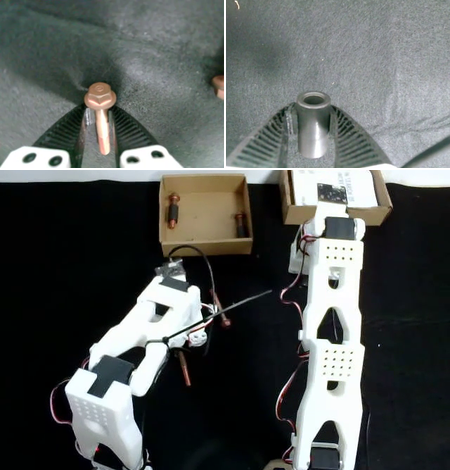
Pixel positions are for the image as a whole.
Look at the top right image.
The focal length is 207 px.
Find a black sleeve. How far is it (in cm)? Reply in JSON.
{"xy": [312, 130], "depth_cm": 11.8}
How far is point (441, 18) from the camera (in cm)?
17.6
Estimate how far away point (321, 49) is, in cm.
18.8
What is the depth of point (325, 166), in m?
0.206
